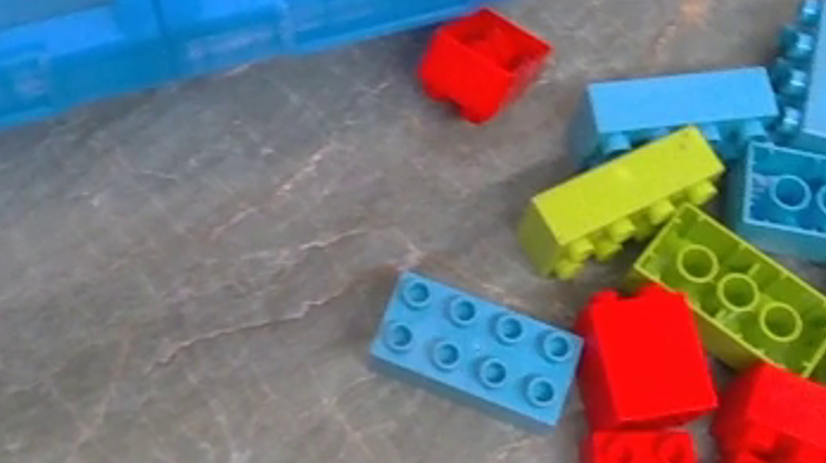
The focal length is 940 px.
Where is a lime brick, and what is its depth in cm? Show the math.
Location: (620, 200)
Edge pixels: (525, 251), (714, 152)
Apparent span = √((714 − 525)² + (251 − 152)²) = 213 px
Actual span ≈ 7.0 cm
Depth = focal length × actual span / apparent span = 940 × 7.0 / 213 = 30.9 cm
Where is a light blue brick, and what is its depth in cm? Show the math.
Location: (732, 105)
Edge pixels: (574, 122), (777, 112)
Apparent span = √((777 − 574)² + (122 − 112)²) = 203 px
Actual span ≈ 6.8 cm
Depth = focal length × actual span / apparent span = 940 × 6.8 / 203 = 31.5 cm
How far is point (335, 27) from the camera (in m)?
0.330
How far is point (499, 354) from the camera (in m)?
0.305
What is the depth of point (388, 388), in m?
0.320
